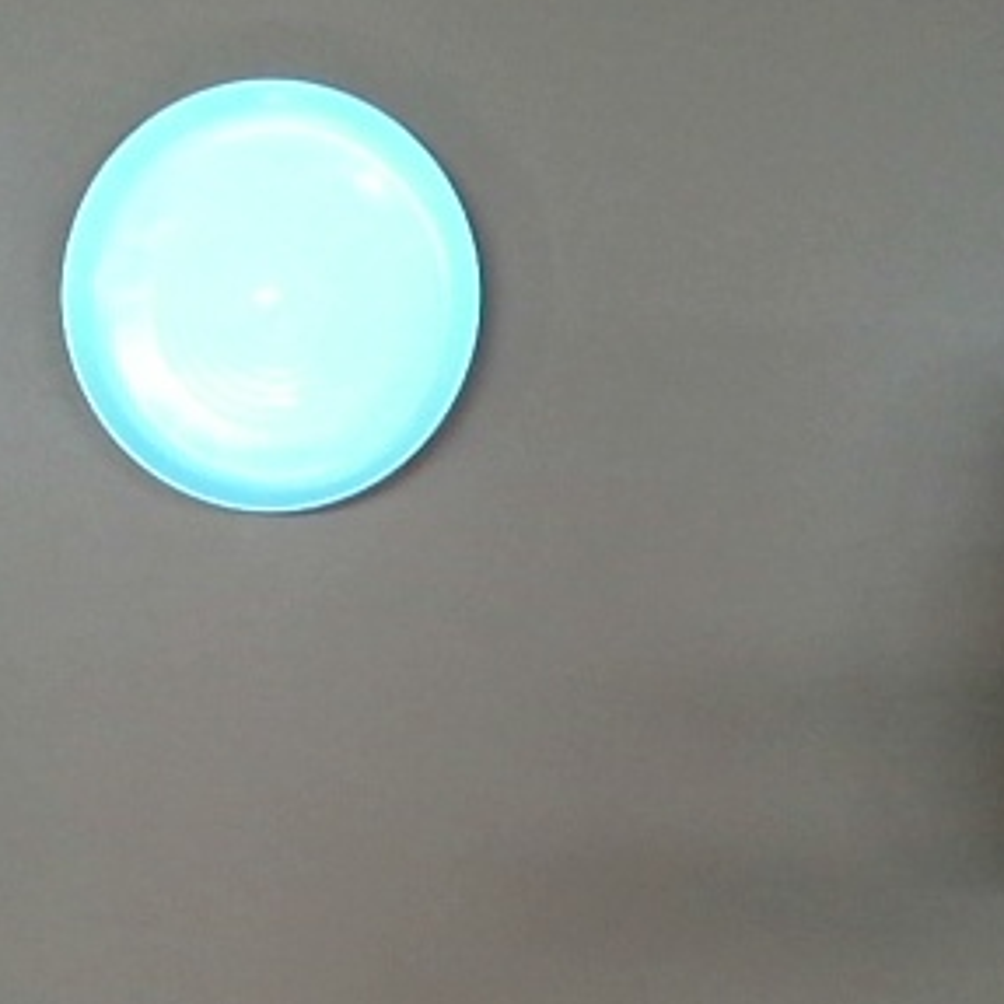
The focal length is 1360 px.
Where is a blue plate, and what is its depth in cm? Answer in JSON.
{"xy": [271, 295], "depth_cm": 60.9}
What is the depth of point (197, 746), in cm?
64.5
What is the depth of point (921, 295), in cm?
60.3
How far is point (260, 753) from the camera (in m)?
0.644
